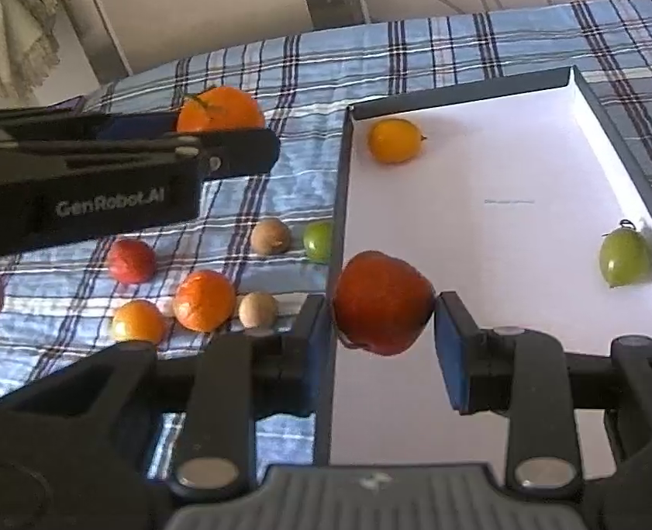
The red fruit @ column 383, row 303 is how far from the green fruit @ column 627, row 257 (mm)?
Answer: 187
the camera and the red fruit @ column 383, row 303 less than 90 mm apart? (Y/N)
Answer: N
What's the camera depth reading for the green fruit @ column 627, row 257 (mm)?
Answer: 265
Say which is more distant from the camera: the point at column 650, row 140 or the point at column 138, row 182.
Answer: point at column 650, row 140
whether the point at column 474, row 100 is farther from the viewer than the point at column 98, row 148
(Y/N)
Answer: Y
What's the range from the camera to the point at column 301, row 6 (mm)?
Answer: 636
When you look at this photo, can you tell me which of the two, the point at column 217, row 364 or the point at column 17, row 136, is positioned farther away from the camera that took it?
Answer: point at column 17, row 136
